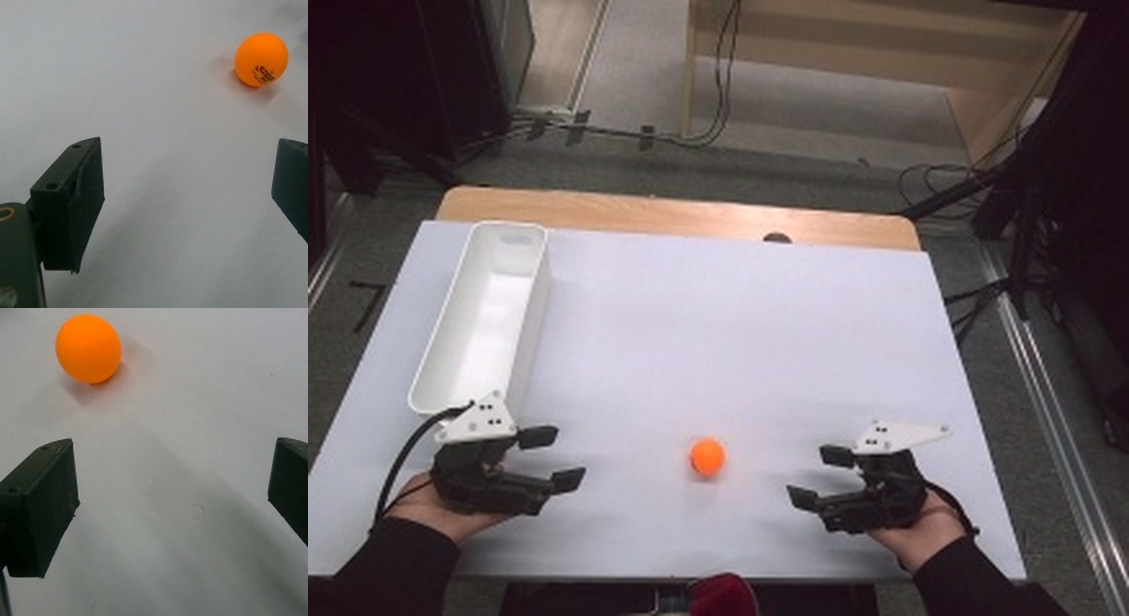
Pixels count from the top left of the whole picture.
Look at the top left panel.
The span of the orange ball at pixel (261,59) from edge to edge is 4 centimetres.
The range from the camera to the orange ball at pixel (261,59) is 20 centimetres.
